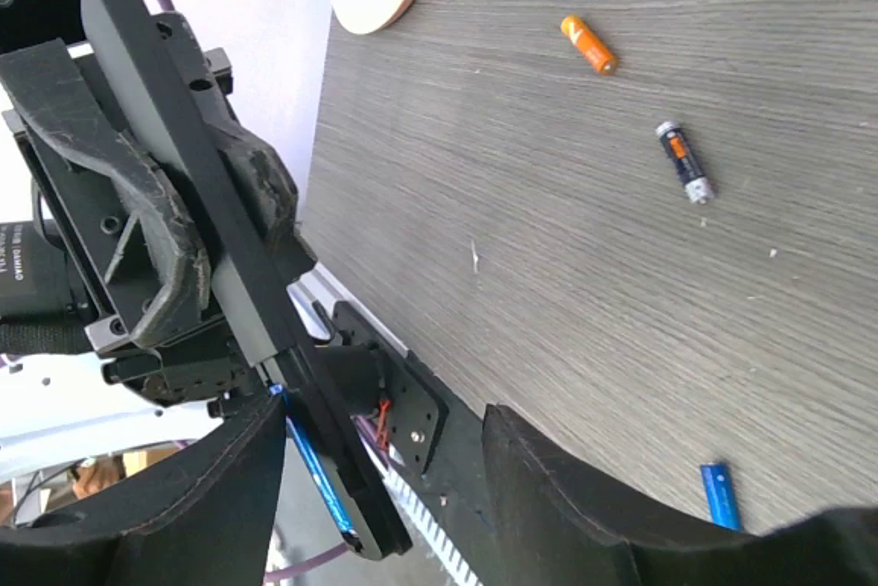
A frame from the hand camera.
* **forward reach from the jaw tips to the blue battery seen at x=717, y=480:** 1.5 inches
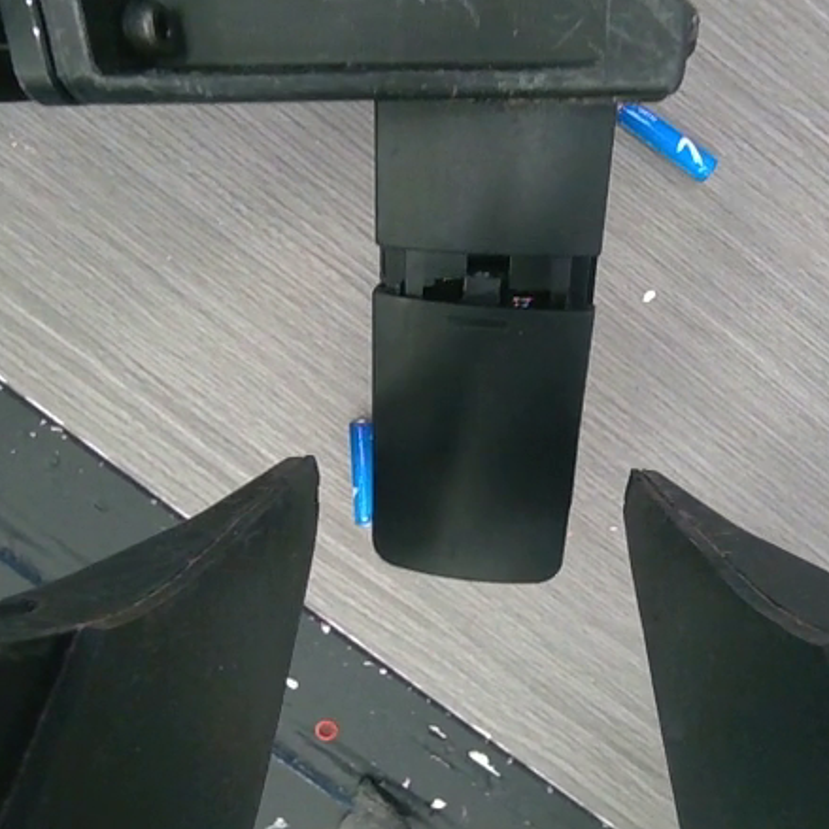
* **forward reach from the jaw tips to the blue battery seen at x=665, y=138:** 6.7 inches
